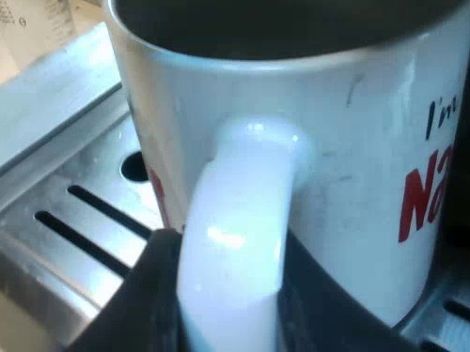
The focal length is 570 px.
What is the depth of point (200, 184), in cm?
9.6
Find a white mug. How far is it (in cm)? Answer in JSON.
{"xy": [290, 44], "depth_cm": 17.2}
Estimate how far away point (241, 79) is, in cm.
10.1
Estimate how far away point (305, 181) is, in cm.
11.4
